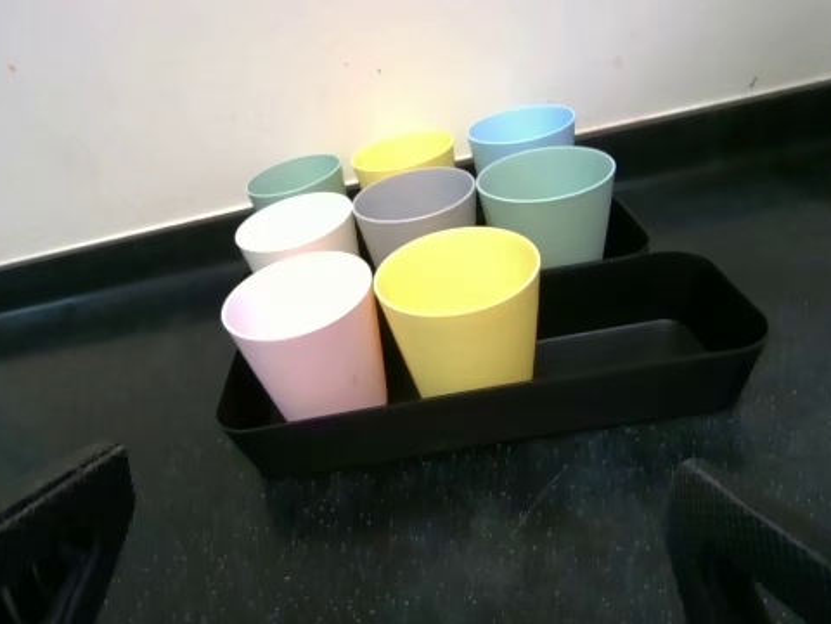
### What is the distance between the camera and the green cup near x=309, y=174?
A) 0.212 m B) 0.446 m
B

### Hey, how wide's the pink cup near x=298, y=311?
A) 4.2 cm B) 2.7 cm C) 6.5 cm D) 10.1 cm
C

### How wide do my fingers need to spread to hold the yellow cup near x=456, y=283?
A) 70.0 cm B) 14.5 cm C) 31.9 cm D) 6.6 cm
D

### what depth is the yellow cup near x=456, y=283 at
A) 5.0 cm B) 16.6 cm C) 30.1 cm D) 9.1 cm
C

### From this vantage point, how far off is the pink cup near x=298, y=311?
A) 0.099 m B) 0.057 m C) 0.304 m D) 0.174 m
C

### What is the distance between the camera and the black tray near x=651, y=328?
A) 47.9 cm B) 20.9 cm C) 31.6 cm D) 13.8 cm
C

